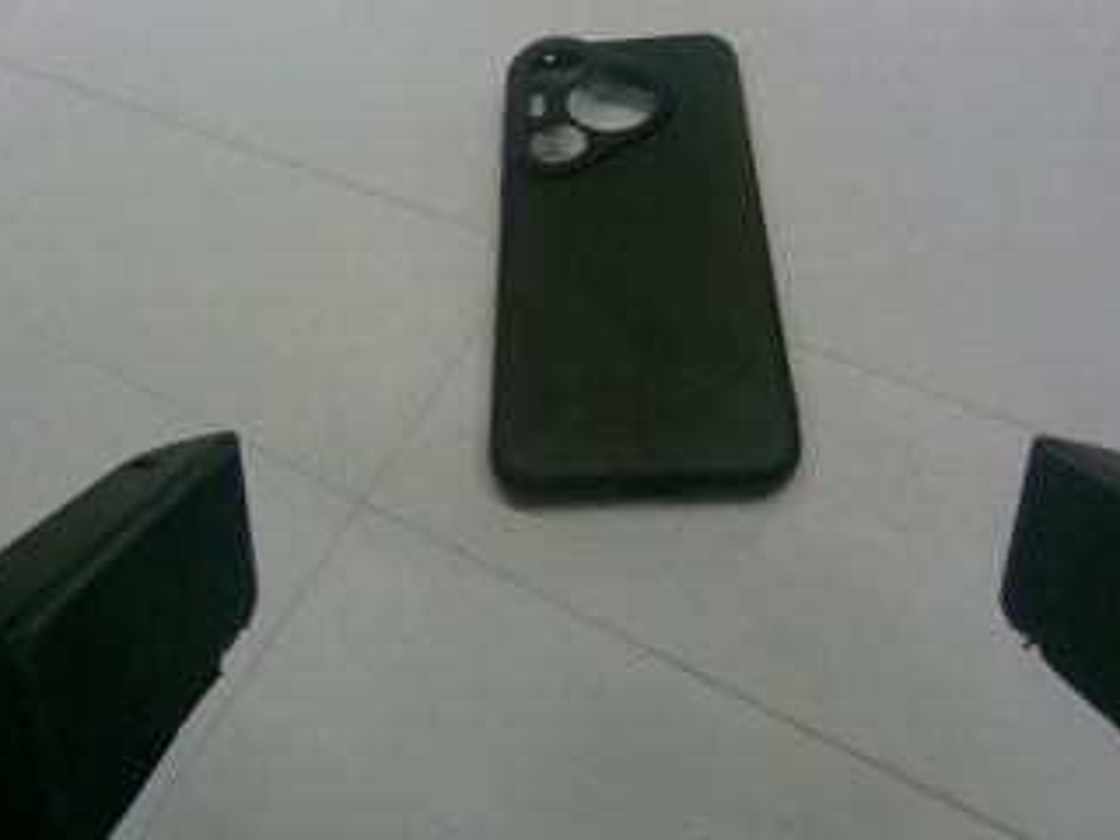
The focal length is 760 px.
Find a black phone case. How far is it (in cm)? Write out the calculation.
Position in the image: (645, 411)
Endpoints: (502, 269), (768, 264)
Apparent size = sqrt((768 - 502)**2 + (269 - 264)**2) = 266 px
Physical size ~ 7.5 cm
Depth = focal length * physical size / apparent size = 760 * 7.5 / 266 = 21.4 cm
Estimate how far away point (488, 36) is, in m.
0.283
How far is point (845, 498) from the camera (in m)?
0.189
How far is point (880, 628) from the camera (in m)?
0.175
